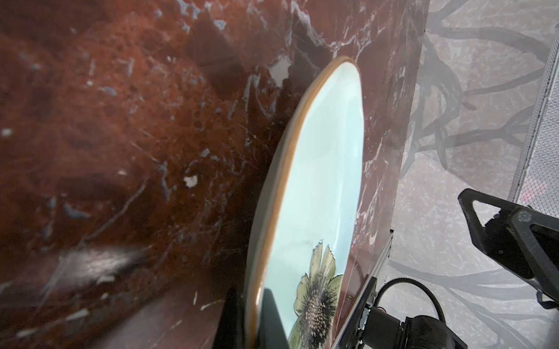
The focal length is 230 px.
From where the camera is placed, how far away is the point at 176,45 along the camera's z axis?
79 millimetres

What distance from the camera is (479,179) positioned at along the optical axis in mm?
597

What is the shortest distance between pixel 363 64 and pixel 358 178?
0.366 feet

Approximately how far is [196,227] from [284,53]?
100mm

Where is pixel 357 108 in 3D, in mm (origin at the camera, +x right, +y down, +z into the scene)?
(56, -45, 177)

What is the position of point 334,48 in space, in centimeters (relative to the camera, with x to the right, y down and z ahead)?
(4.2, -9.2, 18.4)

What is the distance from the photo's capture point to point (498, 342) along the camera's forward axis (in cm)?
64.1

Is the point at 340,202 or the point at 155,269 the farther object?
the point at 340,202

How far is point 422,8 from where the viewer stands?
1.530 feet

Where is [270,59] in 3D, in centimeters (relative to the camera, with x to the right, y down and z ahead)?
(-0.5, -5.7, 12.3)

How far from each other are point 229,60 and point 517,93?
68.5cm

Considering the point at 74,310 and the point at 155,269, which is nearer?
the point at 74,310

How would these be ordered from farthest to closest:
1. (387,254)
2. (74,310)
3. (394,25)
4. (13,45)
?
(387,254) → (394,25) → (74,310) → (13,45)

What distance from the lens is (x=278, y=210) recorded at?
85 millimetres

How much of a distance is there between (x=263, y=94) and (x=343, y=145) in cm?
9.1

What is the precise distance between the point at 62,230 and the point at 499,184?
758mm

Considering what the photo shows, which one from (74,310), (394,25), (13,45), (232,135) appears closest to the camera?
(13,45)

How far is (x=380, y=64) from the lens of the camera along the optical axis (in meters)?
0.302

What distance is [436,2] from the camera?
1.870 feet

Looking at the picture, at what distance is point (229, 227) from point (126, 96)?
0.074 meters

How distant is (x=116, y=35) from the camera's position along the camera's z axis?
6.3cm

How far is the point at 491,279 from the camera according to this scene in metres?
0.624

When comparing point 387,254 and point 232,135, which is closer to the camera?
point 232,135
